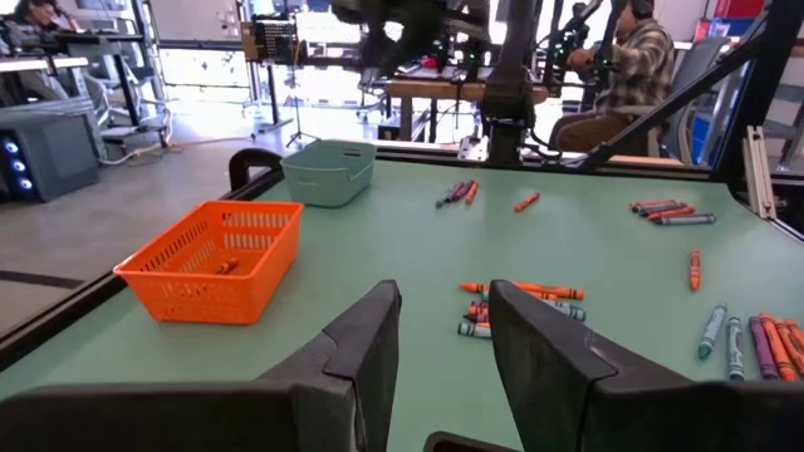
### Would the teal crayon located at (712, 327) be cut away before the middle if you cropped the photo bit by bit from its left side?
No

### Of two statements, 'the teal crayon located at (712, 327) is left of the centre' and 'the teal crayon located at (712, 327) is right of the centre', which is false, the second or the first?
The first

